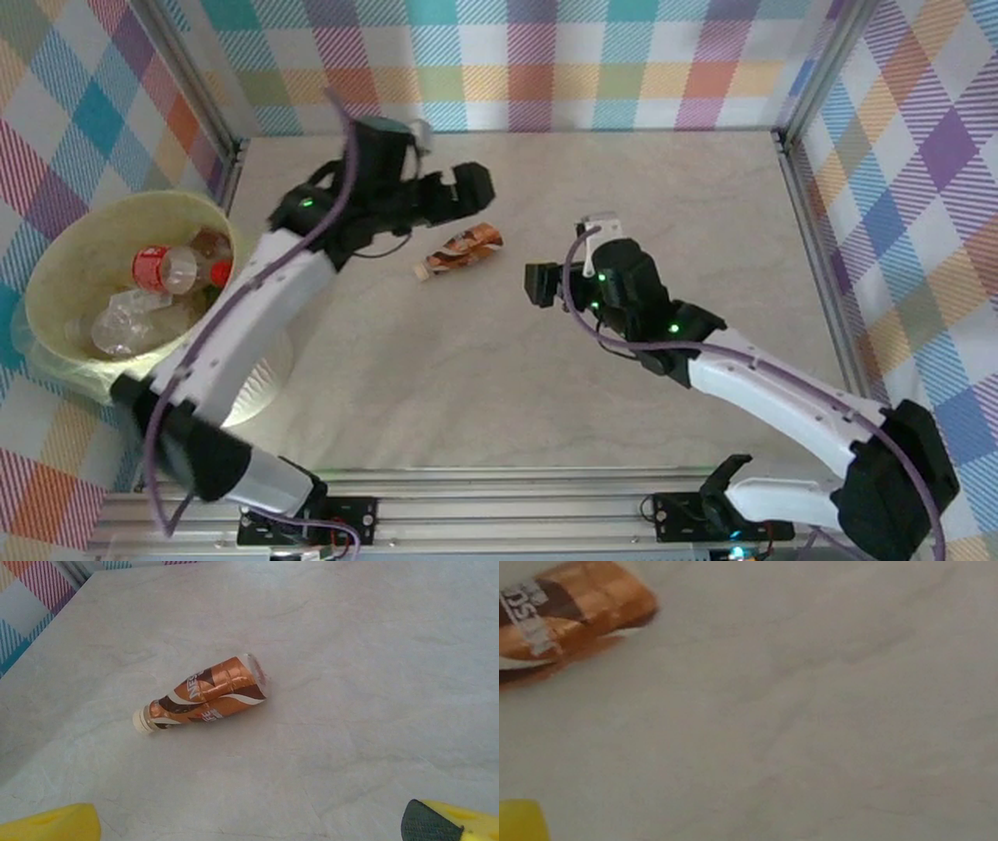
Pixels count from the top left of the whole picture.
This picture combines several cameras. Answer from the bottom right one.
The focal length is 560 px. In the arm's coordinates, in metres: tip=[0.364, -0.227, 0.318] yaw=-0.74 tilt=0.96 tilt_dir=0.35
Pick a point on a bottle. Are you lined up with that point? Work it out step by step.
Bottle: at (525, 632)
Going straight down, the gripper lands at: (547, 828)
Gap right in the image ≈ -0.034 m
Gap up in the image ≈ 0.099 m
Image right, in the arm's axes = (cos(yaw), sin(yaw)) = (cos(-0.74), sin(-0.74)) = (0.738, -0.674)
Image up, in the arm's axes = (-sin(yaw), cos(yaw)) = (0.674, 0.738)
Move = gap right × image right + gap up × image up = -0.034 × (0.738, -0.674) + 0.099 × (0.674, 0.738) = (0.042, 0.096) m
Goal = tip + move = (0.364, -0.227) + (0.042, 0.096) = (0.406, -0.131) m
Distance to move = √(0.042² + 0.096²) = 0.105 m
Lined up (within 0.02 m)? 0.105 ≥ 0.02, so no
